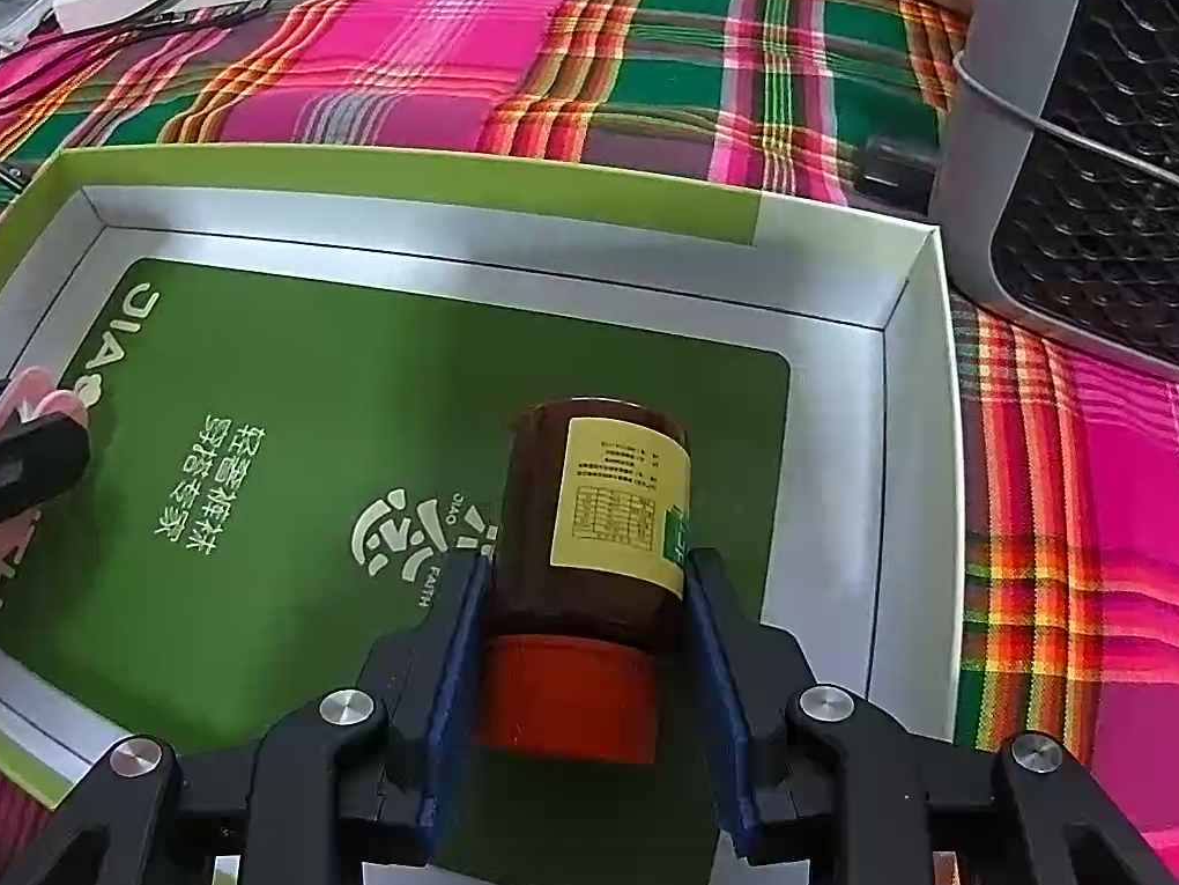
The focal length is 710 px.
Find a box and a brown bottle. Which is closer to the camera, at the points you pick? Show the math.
Box: at (910, 426), depth ~ 12.6 cm
Brown bottle: at (587, 531), depth ~ 10.1 cm
Depths: 10.1 < 12.6
Closer to the camera: brown bottle
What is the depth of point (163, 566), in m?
0.132
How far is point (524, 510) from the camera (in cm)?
10.5
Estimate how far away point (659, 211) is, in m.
0.144
